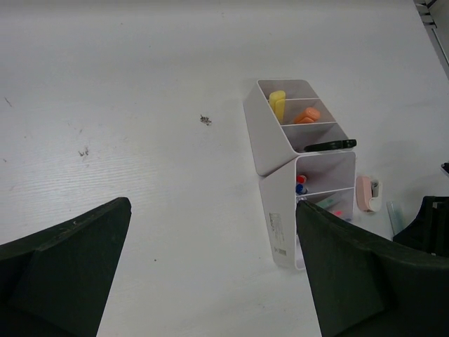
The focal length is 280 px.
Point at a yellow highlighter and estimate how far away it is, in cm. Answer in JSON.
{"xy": [278, 95], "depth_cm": 38.5}
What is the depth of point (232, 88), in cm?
49.9
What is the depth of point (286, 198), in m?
0.38
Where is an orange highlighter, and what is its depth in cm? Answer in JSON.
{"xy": [311, 115], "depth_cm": 38.3}
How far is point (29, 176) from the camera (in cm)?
38.5
